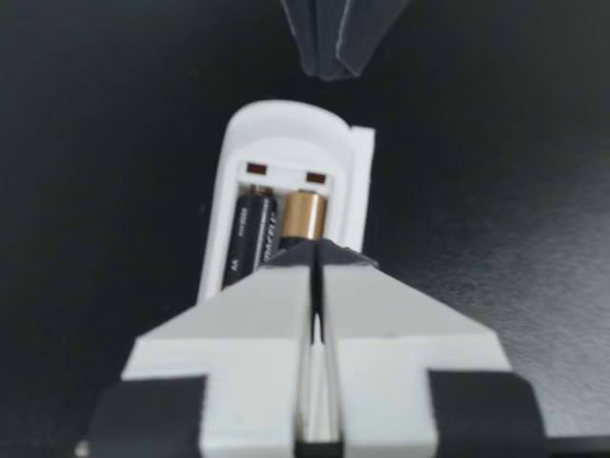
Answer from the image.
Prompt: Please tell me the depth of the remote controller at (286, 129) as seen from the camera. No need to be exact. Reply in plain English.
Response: That's 0.24 meters.

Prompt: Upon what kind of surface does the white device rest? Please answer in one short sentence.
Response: The white device rests on a dark, black surface.

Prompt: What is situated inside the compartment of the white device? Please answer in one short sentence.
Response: Two batteries are situated inside the compartment.

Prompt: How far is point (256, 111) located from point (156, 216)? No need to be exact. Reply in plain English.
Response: My estimate is 0.06 meters.

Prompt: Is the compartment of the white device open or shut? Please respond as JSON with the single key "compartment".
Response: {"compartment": "open"}

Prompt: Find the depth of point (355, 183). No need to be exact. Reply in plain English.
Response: Close to 0.24 meters.

